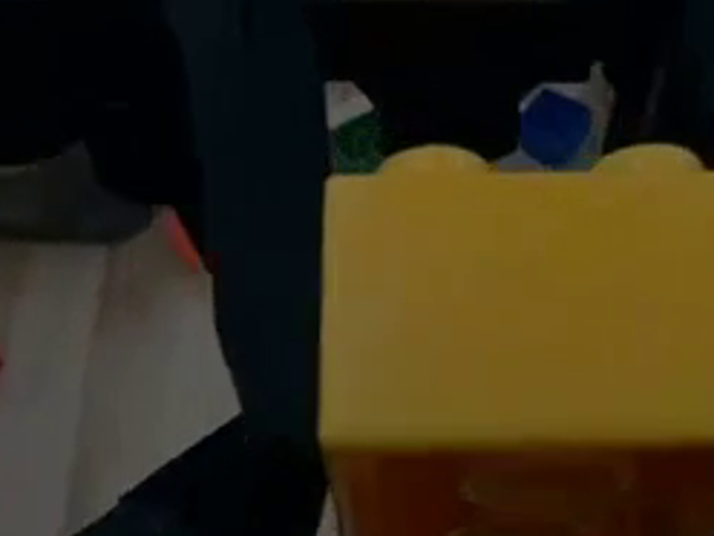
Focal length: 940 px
How far does the point at (416,211) lie from the point of view of this shot, in cm? A rough figure will do. Don't use digits. -> Six centimetres
Compute the depth of the point at (666,162) in camera coordinates. (Unit: cm) A rough figure will do. Don't use digits. -> Six centimetres
Range to the point at (525,523), in cm? A rough figure will do. Don't use digits. -> Seven centimetres
Please report the distance between the lens and the point at (102,404). (Unit: cm) A rough figure will do. Don't use digits. -> Forty-seven centimetres
So how far away from us is the point at (53,347) in this picture, in cm? A rough figure will do. Don't use digits. -> Forty-nine centimetres
Can you estimate how far the point at (102,404) is from the point at (585,214), in cm? A rough figure will do. Don't use digits. -> Forty-three centimetres
What's the camera's distance to the point at (585,214), in cm? A rough figure will do. Don't use digits. -> Six centimetres
